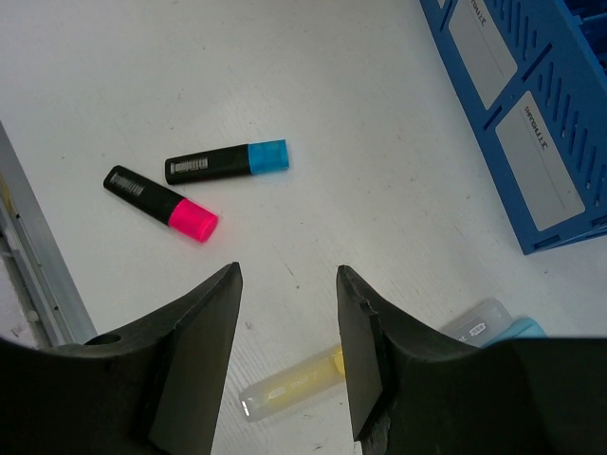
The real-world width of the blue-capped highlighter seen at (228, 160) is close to 2.5 cm.
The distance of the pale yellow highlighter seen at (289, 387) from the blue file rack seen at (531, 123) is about 24.7 cm.
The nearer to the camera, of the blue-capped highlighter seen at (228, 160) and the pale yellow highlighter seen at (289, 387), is the pale yellow highlighter.
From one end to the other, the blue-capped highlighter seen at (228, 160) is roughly 10.5 cm.
